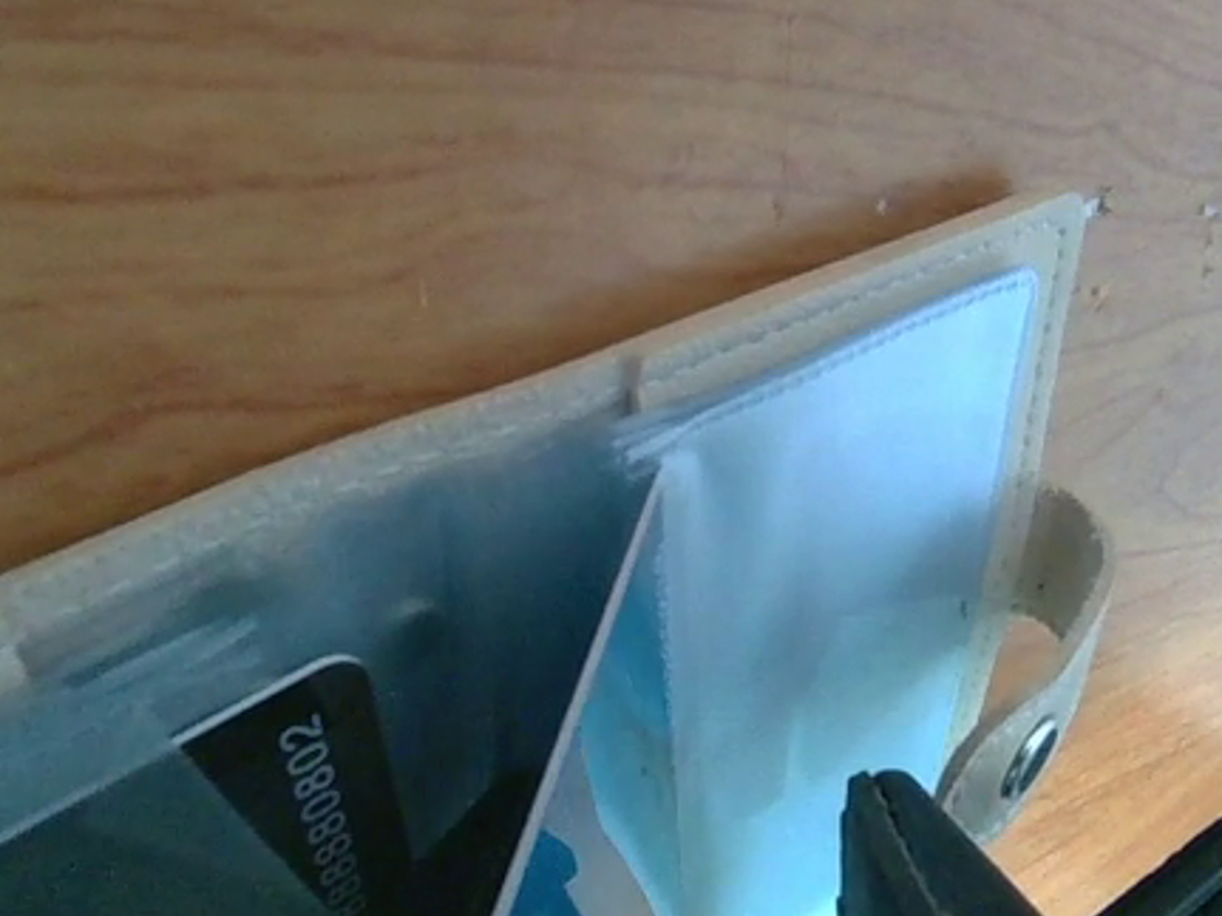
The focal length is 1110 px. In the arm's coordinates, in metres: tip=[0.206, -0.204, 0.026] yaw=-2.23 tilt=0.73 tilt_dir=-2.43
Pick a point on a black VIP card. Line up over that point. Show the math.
Black VIP card: at (301, 764)
Spot straight below the gripper: (630, 774)
Offset right in the picture ≈ -0.028 m
Offset up in the picture ≈ 0.021 m
Picture right, in the arm's axes = (cos(yaw), sin(yaw)) = (cos(-2.23), sin(-2.23)) = (-0.612, -0.790)
Picture up, in the arm's axes = (-sin(yaw), cos(yaw)) = (0.790, -0.612)
Move = offset right × picture right + offset up × picture up = -0.028 × (-0.612, -0.790) + 0.021 × (0.790, -0.612) = (0.034, 0.009) m
New position = tip + move = (0.206, -0.204) + (0.034, 0.009) = (0.240, -0.195) m
Distance to move = √(0.034² + 0.009²) = 0.035 m
Lined up already (within 0.02 m)? 0.035 ≥ 0.02, so no
